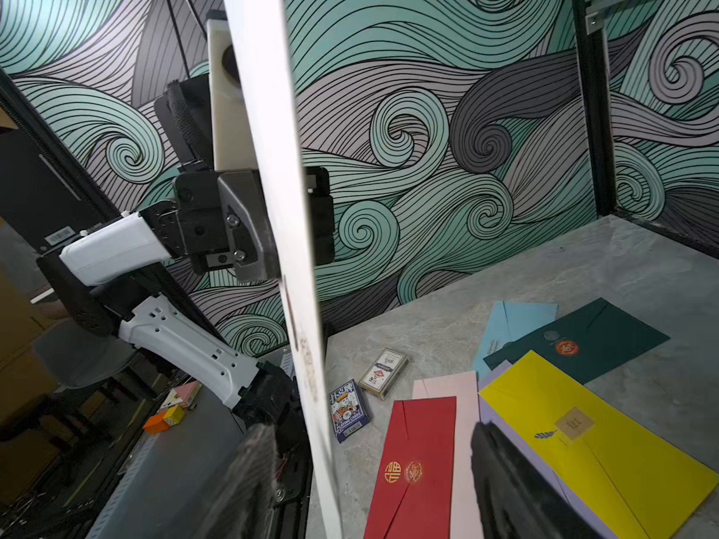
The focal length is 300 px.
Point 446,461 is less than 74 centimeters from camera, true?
Yes
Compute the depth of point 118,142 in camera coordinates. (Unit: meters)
0.639 meters
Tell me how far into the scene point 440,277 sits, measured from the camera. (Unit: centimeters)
76.8 centimeters
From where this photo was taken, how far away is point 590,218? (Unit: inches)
27.9 inches
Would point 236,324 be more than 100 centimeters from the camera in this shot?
No
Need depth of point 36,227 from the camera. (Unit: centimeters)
68.0 centimeters
